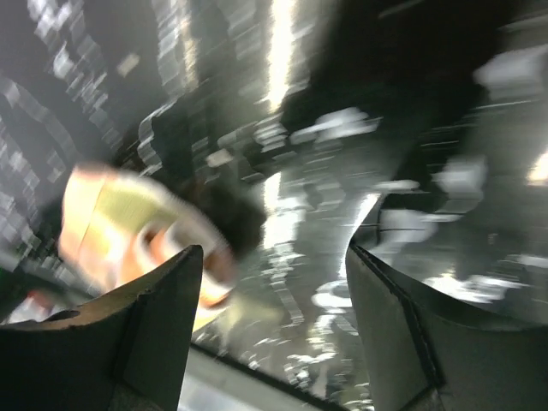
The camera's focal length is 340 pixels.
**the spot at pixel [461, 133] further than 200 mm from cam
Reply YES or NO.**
NO

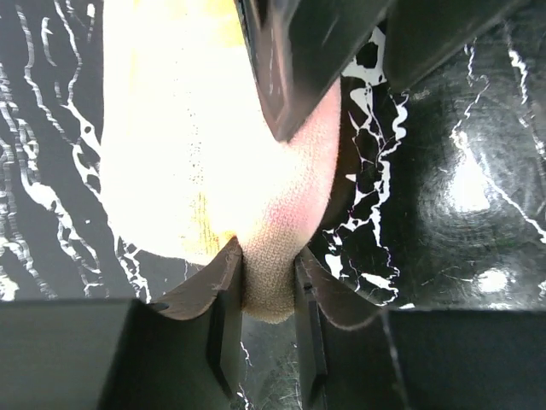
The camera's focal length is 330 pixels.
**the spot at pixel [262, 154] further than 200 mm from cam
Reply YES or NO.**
NO

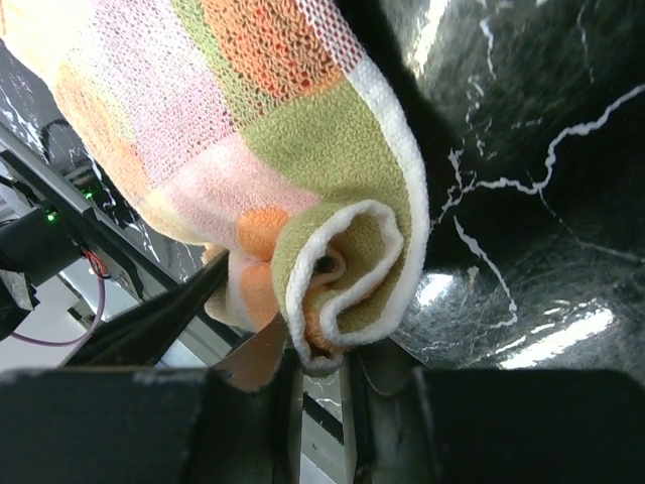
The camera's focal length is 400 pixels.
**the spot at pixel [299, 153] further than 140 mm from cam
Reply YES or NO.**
NO

